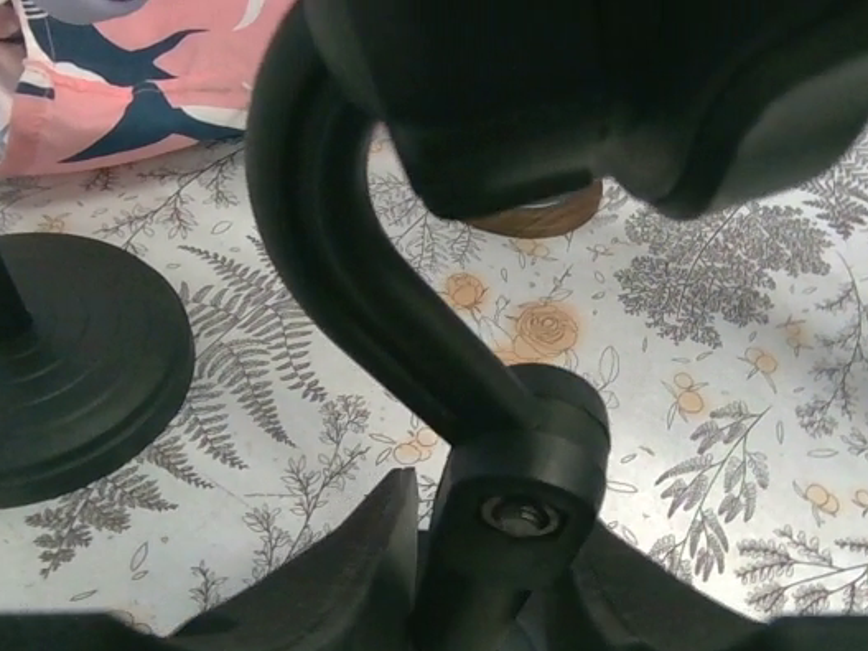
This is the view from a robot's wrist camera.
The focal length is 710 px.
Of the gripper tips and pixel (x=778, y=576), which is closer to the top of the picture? The gripper tips
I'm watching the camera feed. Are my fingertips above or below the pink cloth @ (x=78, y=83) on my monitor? Below
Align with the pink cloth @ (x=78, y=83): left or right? Left
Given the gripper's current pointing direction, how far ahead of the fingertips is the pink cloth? 20.3 cm
